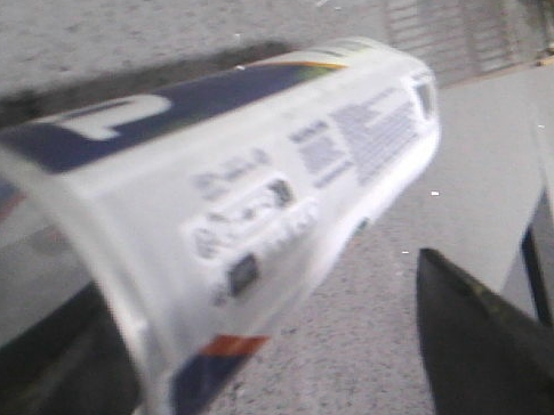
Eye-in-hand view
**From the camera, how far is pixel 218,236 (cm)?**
About 11.2 centimeters

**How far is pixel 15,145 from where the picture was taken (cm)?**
About 10.2 centimeters

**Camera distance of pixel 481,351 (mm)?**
About 90 millimeters

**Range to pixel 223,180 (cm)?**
About 11.8 centimeters

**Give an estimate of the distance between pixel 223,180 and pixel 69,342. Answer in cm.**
About 4.6 centimeters

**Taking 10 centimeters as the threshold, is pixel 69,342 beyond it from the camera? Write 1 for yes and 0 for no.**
0

